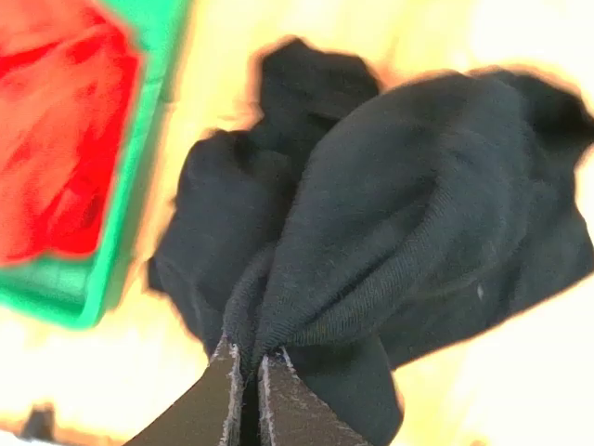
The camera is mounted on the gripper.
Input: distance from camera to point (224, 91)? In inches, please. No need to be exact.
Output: I'd estimate 19 in.
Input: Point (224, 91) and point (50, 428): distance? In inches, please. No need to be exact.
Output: About 12 in, straight-line.
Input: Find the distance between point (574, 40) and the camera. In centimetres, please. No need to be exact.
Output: Point (574, 40) sits about 44 cm away.
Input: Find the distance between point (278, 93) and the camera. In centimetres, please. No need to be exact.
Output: It's 43 cm away.
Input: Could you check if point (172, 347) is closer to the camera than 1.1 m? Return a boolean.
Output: true
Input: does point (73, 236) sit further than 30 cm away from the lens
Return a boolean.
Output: true
